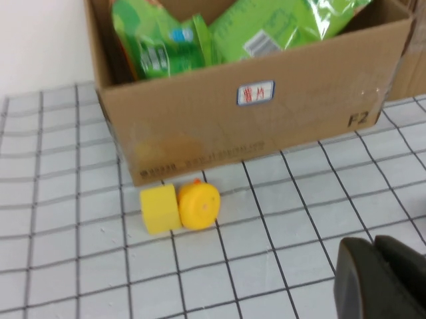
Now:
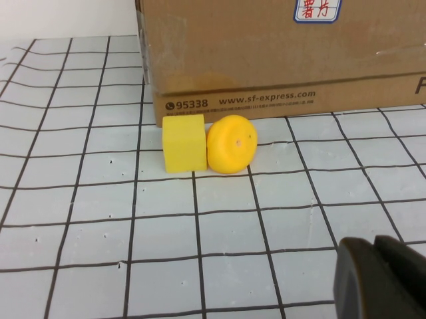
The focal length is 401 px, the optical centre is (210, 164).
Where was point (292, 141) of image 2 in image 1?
[249, 187]
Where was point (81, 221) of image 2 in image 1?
[88, 293]
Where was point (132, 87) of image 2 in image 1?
[107, 145]
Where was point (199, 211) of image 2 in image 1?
[180, 269]
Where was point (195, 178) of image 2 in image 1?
[173, 237]
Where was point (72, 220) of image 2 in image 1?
[80, 293]
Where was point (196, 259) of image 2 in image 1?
[182, 315]
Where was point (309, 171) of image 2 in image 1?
[264, 216]
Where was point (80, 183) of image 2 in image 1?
[80, 255]
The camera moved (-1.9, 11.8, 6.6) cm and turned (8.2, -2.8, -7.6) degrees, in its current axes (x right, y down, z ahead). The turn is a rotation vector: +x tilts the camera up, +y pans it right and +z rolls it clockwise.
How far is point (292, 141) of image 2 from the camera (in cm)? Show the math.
In image 1: (249, 187)
Lens distortion: small
With the camera's turn undone = (249, 187) rotated by (-8.2, 2.8, 7.6) degrees = (262, 252)
Parallax in y = 252 - 141 = 111 px
Pixels from centre = 252 - 164 = 88 px
Depth = (focal length * move down - pixels from centre * move ahead) / parallax = (401 * 11.8 - 88 * 6.6) / 111 = (4731.8 - 580.8) / 111 = 4151 / 111 = 37.4 cm
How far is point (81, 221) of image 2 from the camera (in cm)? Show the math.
In image 1: (88, 293)
Lens distortion: small
With the camera's turn undone = (88, 293) rotated by (-8.2, 2.8, 7.6) degrees = (83, 340)
Parallax in y = 340 - 221 = 119 px
Pixels from centre = 340 - 164 = 176 px
Depth = (focal length * move down - pixels from centre * move ahead) / parallax = (401 * 11.8 - 176 * 6.6) / 119 = (4731.8 - 1161.6) / 119 = 3570.2 / 119 = 30.0 cm
